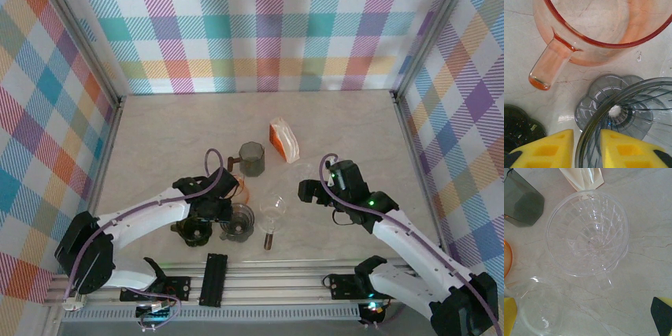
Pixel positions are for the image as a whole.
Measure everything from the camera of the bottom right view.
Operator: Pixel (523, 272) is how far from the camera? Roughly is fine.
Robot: Approximately 28cm.
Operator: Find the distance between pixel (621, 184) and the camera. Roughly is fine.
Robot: About 25cm.
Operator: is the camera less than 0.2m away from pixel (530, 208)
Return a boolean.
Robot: false
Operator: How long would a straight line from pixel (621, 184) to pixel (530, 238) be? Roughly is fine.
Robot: Around 21cm, point to point.
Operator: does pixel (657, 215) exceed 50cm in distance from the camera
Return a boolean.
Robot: false
